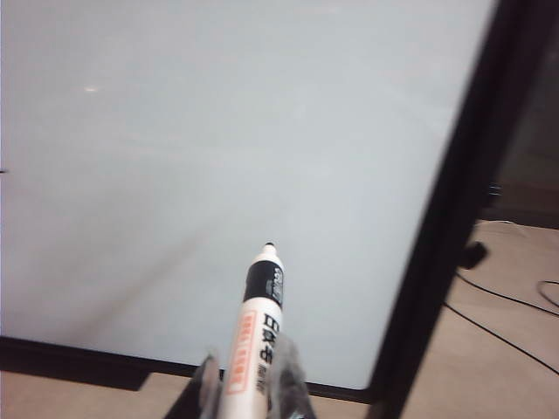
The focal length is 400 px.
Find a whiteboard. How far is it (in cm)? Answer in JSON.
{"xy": [218, 131], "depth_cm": 29.5}
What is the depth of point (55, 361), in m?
0.389
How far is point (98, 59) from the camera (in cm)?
28.1
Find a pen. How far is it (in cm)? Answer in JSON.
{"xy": [258, 327], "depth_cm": 10.1}
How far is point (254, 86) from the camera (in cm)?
28.0
